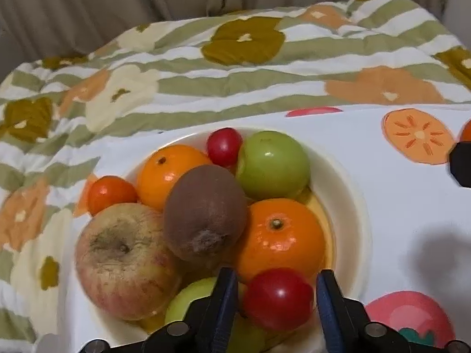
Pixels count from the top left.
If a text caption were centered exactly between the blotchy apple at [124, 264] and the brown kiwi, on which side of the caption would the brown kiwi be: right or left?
right
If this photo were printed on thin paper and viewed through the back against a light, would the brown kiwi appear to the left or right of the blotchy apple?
left
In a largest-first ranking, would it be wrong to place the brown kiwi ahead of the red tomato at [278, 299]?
no
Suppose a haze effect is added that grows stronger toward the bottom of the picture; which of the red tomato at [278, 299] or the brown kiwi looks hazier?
the red tomato
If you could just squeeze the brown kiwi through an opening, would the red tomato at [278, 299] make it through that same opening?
yes
